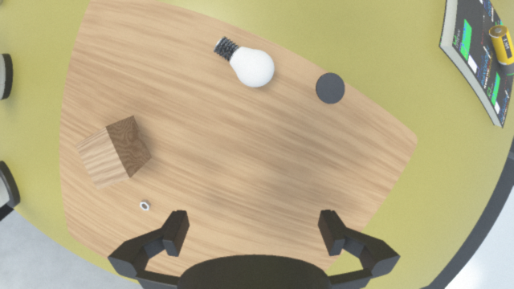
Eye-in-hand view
end effector advance needed to reach the coin located at (x=330, y=88) (m): 0.05
lateral and vertical gripper move to the bulb located at (x=246, y=63) (m): left: 0.00 and up: 0.09
planar TCP move to the block located at (x=114, y=152) (m): left: 0.10 and up: 0.04
TCP lateral offset to the nut located at (x=144, y=205) (m): left: 0.11
the block located at (x=114, y=152) depth along approach from the jaw tips (m): 0.01
